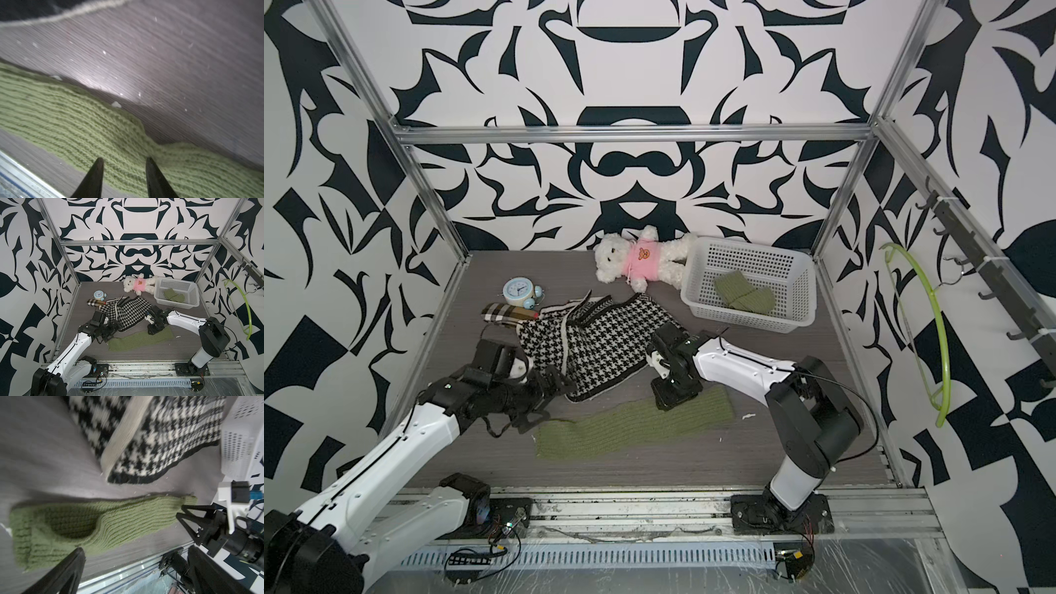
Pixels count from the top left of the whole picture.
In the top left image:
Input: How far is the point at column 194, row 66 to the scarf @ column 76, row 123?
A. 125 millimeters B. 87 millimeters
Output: A.
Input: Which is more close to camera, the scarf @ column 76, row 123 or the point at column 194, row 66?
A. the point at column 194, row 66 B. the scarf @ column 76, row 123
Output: A.
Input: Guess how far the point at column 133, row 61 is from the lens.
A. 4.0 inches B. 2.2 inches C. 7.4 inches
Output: A.
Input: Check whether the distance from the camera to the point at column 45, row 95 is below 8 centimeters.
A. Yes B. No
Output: B.
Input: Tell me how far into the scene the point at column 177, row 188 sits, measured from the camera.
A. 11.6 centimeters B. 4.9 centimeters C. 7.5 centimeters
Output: A.
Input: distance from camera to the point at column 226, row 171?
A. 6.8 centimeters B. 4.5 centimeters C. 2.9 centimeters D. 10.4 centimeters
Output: D.
